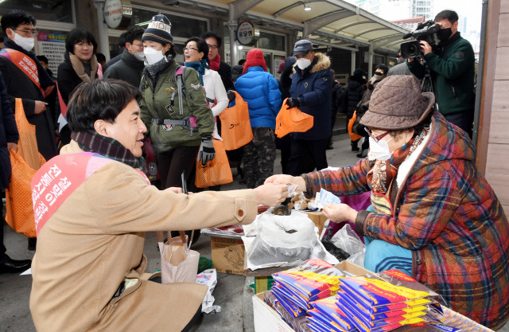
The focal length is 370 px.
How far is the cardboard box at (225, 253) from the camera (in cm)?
301.0
